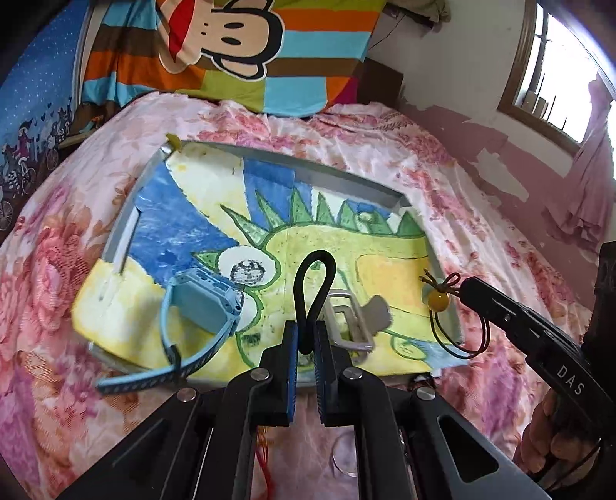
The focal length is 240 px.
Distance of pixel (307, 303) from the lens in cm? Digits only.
21.5
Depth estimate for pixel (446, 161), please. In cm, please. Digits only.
89.0
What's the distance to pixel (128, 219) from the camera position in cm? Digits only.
16.8
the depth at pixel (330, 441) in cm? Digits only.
15.0
